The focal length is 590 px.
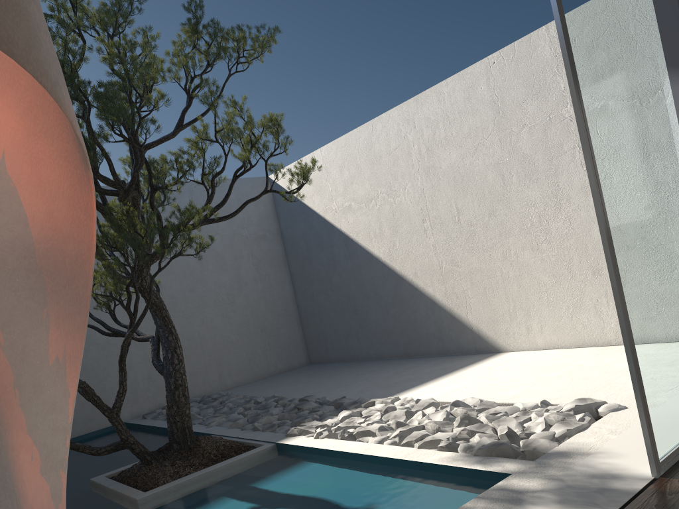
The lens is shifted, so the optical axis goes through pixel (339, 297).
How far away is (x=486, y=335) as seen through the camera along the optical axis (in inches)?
234

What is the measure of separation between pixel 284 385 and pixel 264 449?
277cm

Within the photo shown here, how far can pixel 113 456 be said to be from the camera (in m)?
5.14

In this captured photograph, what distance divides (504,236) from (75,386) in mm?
5555

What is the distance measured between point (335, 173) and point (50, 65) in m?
7.17

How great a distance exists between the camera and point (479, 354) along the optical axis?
19.6 ft

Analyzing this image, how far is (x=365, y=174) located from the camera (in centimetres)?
687

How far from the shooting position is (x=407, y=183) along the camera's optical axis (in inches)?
252

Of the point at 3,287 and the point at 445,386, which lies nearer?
the point at 3,287

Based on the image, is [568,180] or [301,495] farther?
[568,180]

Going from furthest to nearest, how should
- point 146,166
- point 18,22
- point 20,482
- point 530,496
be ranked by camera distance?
point 146,166
point 530,496
point 20,482
point 18,22

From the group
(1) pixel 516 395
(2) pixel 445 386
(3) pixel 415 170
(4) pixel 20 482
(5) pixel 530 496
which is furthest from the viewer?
(3) pixel 415 170

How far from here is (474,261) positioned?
19.3 feet

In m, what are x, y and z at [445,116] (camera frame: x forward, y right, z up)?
(5.85, 1.06, 1.80)

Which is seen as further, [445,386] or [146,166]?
[445,386]

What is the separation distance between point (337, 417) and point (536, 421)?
66.2 inches

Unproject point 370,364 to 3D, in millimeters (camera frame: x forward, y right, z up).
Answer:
(7046, 370, -807)

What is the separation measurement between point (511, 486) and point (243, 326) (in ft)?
18.9

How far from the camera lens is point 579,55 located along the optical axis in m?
2.29

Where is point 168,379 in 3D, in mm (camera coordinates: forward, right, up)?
(4072, -1190, -572)

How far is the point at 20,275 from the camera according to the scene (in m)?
0.32

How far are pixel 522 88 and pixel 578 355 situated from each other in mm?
2373

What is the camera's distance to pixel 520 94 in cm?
520
